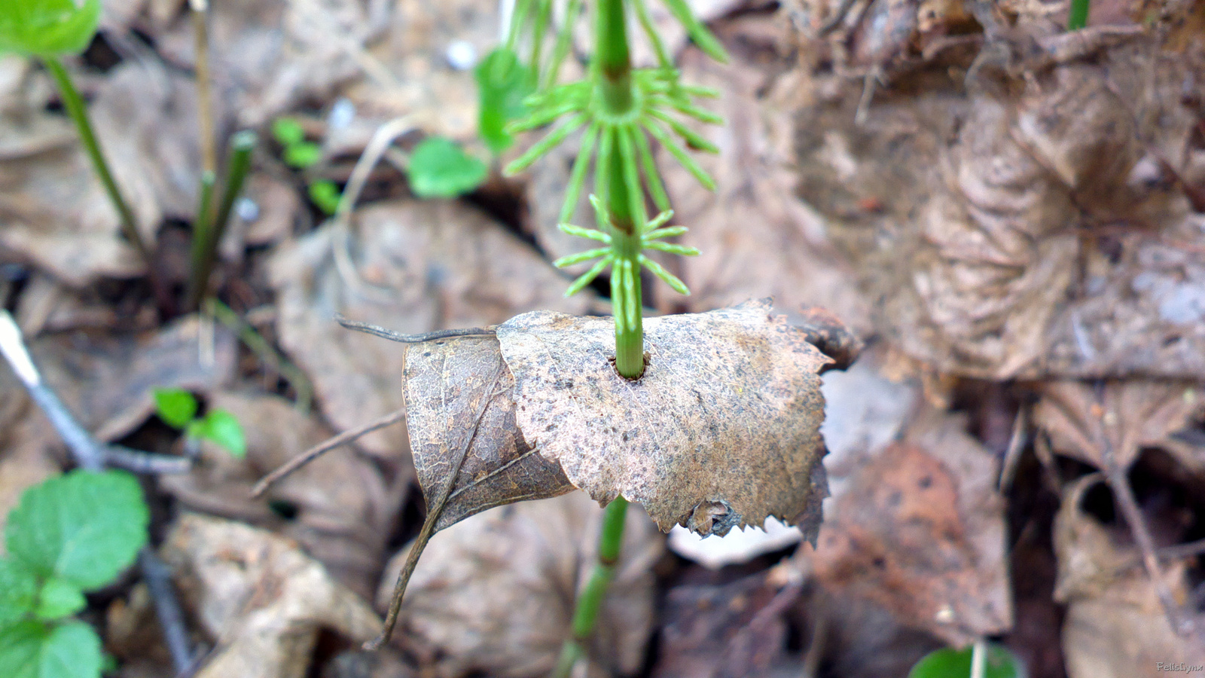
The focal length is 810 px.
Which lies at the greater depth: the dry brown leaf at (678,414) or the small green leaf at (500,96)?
The small green leaf is farther.
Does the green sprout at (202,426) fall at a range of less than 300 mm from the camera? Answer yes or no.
yes
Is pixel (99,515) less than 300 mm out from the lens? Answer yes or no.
yes
